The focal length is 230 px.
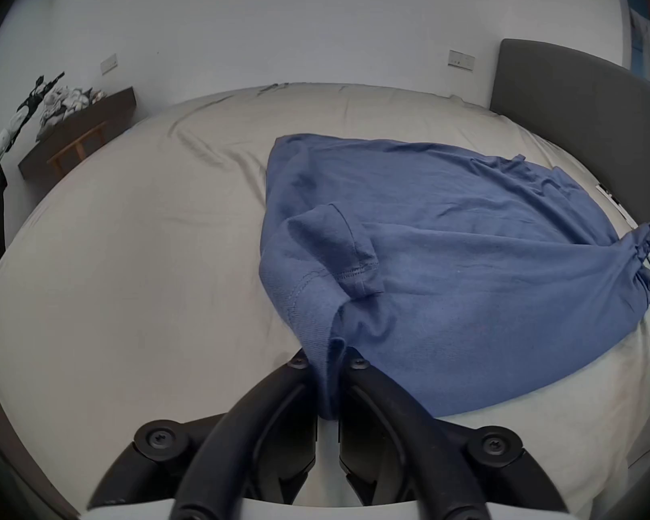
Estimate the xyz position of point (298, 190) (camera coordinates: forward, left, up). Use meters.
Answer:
(0.228, 0.028, 0.072)

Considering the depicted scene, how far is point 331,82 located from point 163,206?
115.4 centimetres

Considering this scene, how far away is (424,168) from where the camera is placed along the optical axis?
0.28 m

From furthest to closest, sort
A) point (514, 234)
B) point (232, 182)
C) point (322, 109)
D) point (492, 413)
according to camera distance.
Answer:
point (322, 109), point (232, 182), point (514, 234), point (492, 413)

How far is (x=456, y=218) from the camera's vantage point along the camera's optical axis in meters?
0.21

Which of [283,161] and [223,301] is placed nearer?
[223,301]

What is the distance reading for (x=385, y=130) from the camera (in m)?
0.40

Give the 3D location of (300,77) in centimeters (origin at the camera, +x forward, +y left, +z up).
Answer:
(95.3, 13.7, 96.1)

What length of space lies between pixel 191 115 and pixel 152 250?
0.72 metres

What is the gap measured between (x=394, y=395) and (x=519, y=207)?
0.31 metres

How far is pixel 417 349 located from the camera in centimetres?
12.4

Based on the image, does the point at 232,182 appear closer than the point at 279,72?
Yes

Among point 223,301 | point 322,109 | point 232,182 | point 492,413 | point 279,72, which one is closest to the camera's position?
point 492,413

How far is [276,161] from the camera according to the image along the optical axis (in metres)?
0.29

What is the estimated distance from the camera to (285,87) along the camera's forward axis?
35.21 inches

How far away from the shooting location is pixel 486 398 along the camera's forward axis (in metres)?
0.10

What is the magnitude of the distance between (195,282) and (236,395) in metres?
0.10

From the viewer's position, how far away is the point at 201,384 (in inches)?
4.58

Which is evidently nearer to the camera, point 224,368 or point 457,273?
point 224,368

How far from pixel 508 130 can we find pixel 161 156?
1068 mm

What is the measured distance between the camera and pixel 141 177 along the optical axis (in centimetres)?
30.8

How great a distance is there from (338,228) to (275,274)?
5.2 cm

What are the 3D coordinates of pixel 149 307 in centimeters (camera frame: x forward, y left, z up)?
(14.9, 14.3, -4.0)
